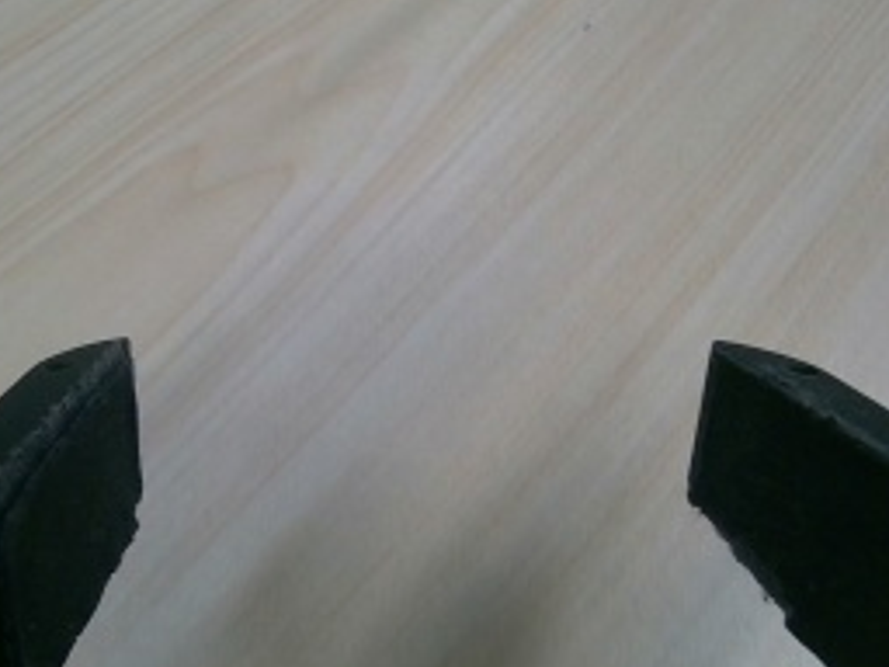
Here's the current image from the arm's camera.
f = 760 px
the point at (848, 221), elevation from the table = 0.0 inches
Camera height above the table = 5.3 inches
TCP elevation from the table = 1.2 inches
